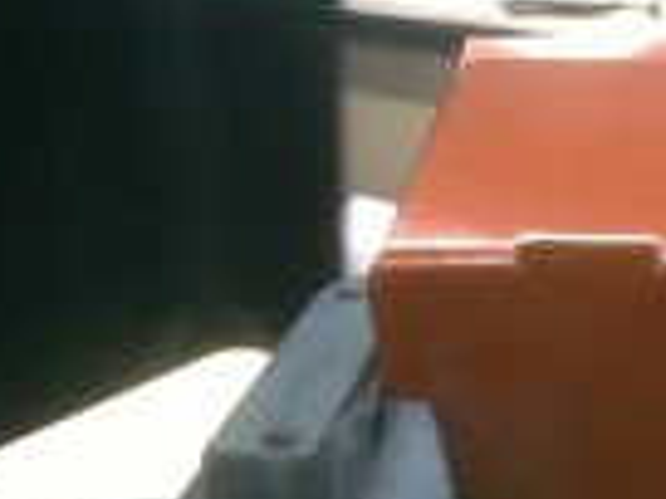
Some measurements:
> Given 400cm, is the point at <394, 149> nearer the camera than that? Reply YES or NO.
YES
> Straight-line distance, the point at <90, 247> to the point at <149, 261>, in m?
I'd say 0.105m.
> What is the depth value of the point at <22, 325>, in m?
Roughly 1.620m from the viewpoint.
